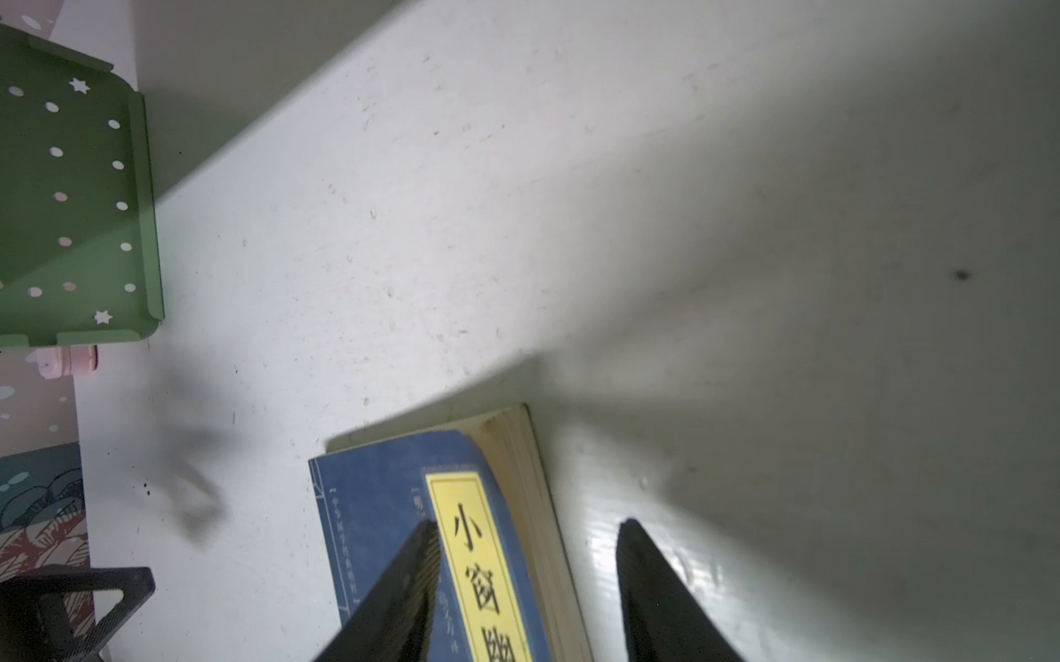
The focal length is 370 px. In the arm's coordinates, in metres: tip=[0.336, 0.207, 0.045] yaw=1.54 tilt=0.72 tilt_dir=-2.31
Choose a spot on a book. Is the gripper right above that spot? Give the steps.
Book: at (458, 474)
Going straight down, the gripper lands at: (578, 488)
Error right in the picture ~ -0.035 m
Error up in the picture ~ 0.003 m
Picture right, in the arm's axes = (cos(yaw), sin(yaw)) = (cos(1.54), sin(1.54)) = (0.031, 1.000)
Picture up, in the arm's axes = (-sin(yaw), cos(yaw)) = (-1.000, 0.031)
Move = error right * picture right + error up * picture up = -0.035 * (0.031, 1.000) + 0.003 * (-1.000, 0.031) = (-0.004, -0.035) m
New position = tip + move = (0.336, 0.207) + (-0.004, -0.035) = (0.332, 0.172) m
Length of the move = sqrt((-0.004)**2 + (-0.035)**2) = 0.035 m
Lined up (within 0.02 m)? 0.035 >= 0.02, so no
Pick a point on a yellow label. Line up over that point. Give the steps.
Yellow label: at (476, 561)
Going straight down, the gripper lands at: (578, 488)
Error right in the picture ~ -0.031 m
Error up in the picture ~ -0.026 m
Picture right, in the arm's axes = (cos(yaw), sin(yaw)) = (cos(1.54), sin(1.54)) = (0.031, 1.000)
Picture up, in the arm's axes = (-sin(yaw), cos(yaw)) = (-1.000, 0.031)
Move = error right * picture right + error up * picture up = -0.031 * (0.031, 1.000) + (-0.026) * (-1.000, 0.031) = (0.025, -0.032) m
New position = tip + move = (0.336, 0.207) + (0.025, -0.032) = (0.361, 0.175) m
Length of the move = sqrt(0.025**2 + (-0.032)**2) = 0.041 m
Already lined up (within 0.02 m)? 0.041 >= 0.02, so no
